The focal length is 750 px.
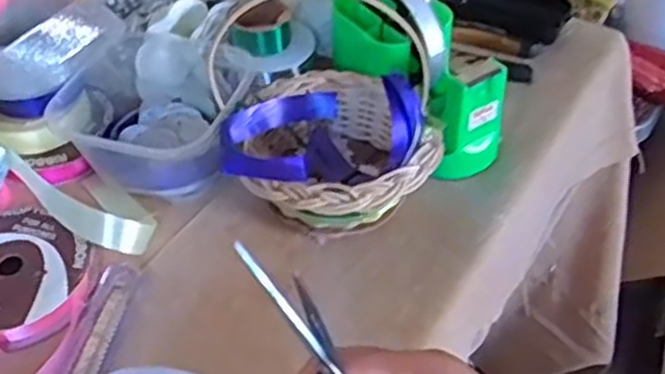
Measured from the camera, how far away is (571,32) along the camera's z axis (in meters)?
0.611

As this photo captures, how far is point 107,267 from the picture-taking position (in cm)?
46.6

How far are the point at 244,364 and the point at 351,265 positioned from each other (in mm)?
91

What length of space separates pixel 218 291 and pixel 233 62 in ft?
0.590

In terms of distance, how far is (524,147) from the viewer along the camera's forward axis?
0.540 metres

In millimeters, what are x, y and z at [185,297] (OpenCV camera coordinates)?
(-89, 67, 457)

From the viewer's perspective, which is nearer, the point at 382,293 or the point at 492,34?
the point at 382,293

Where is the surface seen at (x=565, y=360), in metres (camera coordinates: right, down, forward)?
(0.249, 0.185, 0.797)

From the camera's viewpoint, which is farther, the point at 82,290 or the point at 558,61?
the point at 558,61

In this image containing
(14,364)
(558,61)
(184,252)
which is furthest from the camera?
(558,61)

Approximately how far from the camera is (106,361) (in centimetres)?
42.5

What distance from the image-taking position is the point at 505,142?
541mm

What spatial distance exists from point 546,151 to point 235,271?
9.52 inches

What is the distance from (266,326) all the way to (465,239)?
139 mm

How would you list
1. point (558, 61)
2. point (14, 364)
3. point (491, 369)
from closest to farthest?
point (14, 364)
point (558, 61)
point (491, 369)

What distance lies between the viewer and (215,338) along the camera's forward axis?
0.434m

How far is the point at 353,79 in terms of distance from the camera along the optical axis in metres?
0.517

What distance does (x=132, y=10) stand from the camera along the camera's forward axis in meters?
0.554

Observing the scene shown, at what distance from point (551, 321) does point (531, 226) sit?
30.2 cm

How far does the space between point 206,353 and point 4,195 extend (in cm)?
19.9

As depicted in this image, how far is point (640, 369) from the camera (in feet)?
3.075

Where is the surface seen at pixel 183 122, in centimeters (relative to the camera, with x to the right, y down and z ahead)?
(-10.6, -4.6, 54.2)

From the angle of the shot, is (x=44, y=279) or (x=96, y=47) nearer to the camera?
(x=44, y=279)
